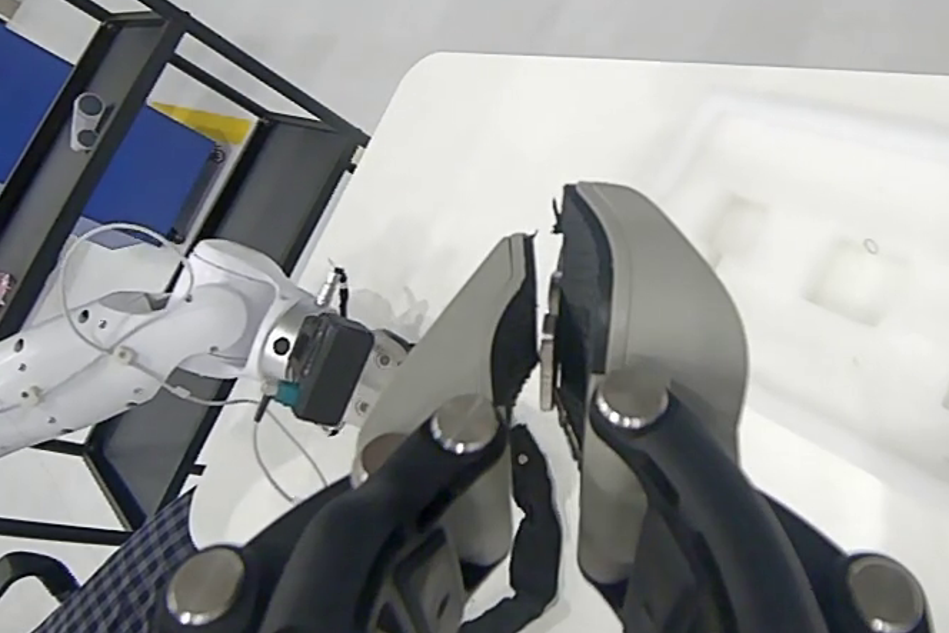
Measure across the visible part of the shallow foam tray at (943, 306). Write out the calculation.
True size ≈ 21.2 cm
Edges: (838, 453), (946, 133)
Size in pixels = √((946 - 838)² + (453 - 133)²) = 338 px
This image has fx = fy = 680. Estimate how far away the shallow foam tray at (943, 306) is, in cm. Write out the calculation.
Distance = focal length × true size / size in pixels = 680 × 21.2 / 338 = 42.7 cm
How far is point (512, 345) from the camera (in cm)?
11.3
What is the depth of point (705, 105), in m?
0.550
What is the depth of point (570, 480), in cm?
50.4
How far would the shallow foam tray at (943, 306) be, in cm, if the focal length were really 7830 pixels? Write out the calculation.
Distance = focal length × true size / size in pixels = 7830 × 21.2 / 338 = 491.1 cm
